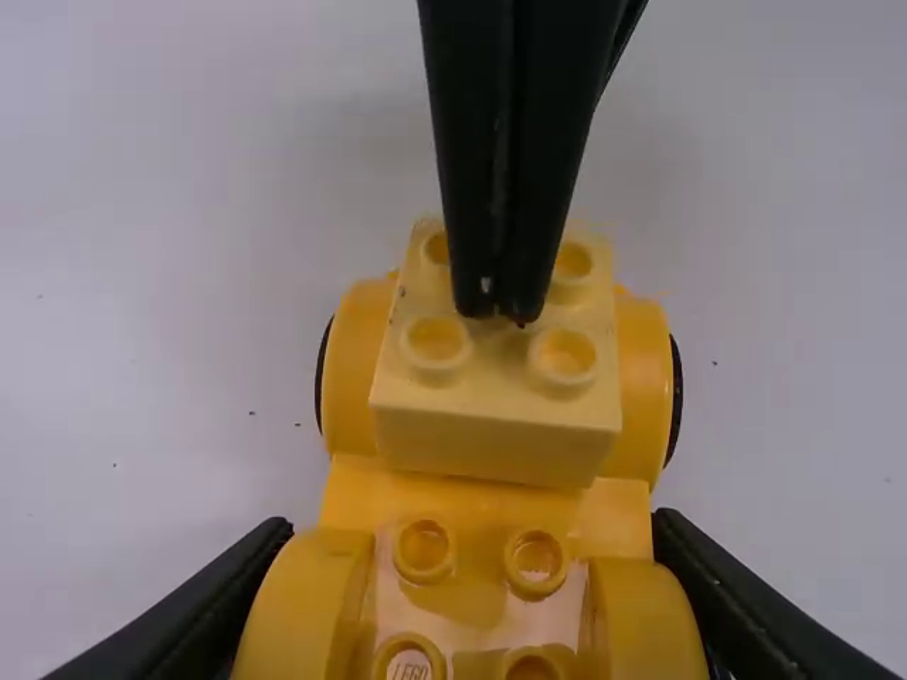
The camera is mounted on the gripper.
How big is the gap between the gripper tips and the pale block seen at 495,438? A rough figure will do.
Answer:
0.03 m
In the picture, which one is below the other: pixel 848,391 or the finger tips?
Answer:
the finger tips
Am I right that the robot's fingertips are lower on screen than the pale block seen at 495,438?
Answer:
yes
